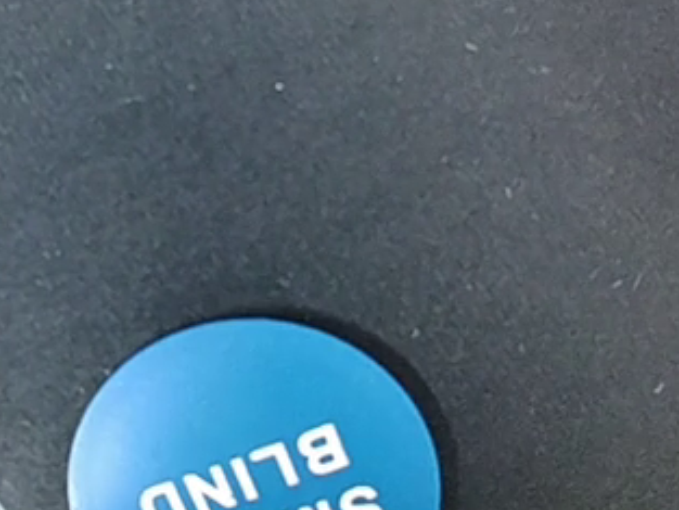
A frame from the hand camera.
Prompt: How far from the camera would you say point (328, 189) is?
Response: 9.3 cm

Prompt: Need depth of point (354, 252) from the camera.
Response: 9.4 cm

Prompt: Find the depth of point (454, 170).
Response: 9.4 cm

Prompt: Camera distance of point (536, 498)?
Response: 9.8 cm

Prompt: please estimate depth for point (608, 417)
Response: 9.8 cm

